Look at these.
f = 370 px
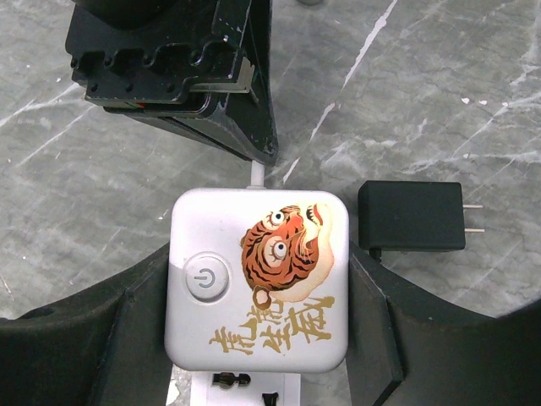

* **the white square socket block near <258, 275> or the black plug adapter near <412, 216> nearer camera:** the white square socket block
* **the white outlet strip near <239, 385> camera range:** 18 cm
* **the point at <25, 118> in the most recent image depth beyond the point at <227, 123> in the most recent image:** 8 cm
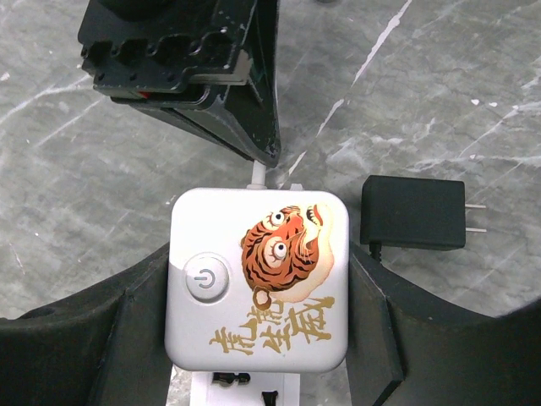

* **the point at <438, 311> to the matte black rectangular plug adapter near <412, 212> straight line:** 12 cm
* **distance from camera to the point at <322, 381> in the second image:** 19 cm
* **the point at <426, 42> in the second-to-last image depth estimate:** 23 cm
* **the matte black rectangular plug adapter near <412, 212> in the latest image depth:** 18 cm
